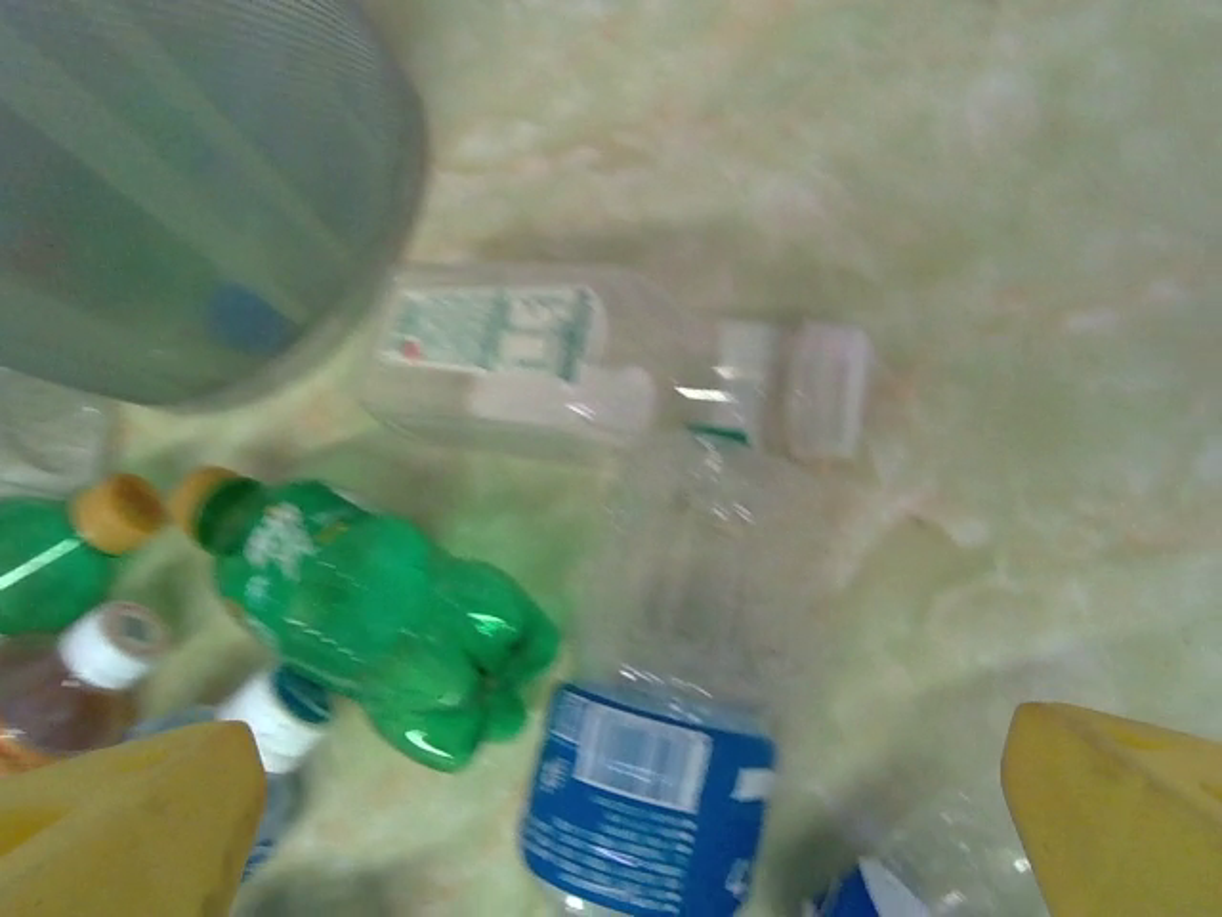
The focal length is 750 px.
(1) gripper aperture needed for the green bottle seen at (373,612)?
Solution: ~5.6 centimeters
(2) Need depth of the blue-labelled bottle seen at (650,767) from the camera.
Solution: ~17.7 centimeters
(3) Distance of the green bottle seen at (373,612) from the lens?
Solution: ~21.9 centimeters
